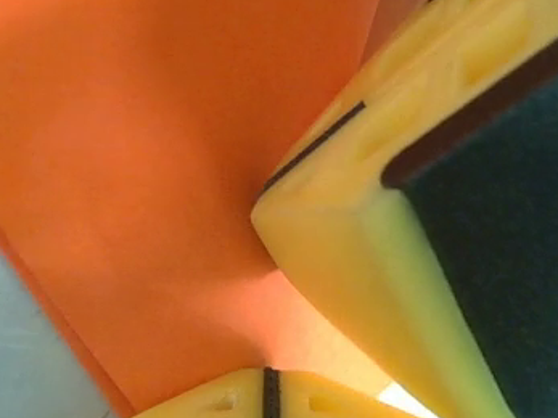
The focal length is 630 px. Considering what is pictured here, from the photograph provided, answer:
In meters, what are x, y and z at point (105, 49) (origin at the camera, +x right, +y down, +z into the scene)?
(-0.021, -0.019, 0.073)

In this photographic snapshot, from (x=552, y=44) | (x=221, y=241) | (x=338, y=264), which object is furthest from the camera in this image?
(x=221, y=241)

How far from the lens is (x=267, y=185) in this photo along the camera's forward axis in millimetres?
86

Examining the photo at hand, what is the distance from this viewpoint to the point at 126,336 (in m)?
0.08

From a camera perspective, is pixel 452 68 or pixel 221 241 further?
pixel 221 241

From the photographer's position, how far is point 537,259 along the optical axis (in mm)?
46

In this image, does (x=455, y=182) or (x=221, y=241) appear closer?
(x=455, y=182)

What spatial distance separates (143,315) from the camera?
0.08 metres

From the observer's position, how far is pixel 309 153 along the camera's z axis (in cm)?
7.8

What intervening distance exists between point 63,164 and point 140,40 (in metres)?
0.02

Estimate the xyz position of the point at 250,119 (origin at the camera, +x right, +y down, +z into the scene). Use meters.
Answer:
(-0.004, -0.012, 0.086)

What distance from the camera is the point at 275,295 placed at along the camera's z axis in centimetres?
9.4

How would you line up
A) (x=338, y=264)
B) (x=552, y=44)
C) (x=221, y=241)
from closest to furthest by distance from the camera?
(x=552, y=44)
(x=338, y=264)
(x=221, y=241)

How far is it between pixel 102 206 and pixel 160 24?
0.077ft

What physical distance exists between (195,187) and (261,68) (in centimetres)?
1.9

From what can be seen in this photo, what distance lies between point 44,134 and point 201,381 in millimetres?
41

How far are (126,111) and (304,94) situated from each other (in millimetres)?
27

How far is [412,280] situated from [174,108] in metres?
0.04

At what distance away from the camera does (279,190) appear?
0.08 m

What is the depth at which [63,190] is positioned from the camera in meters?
0.07

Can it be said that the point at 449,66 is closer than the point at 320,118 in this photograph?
Yes

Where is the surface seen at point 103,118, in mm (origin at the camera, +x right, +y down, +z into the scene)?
(-21, -11, 75)

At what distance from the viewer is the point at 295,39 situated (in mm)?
88
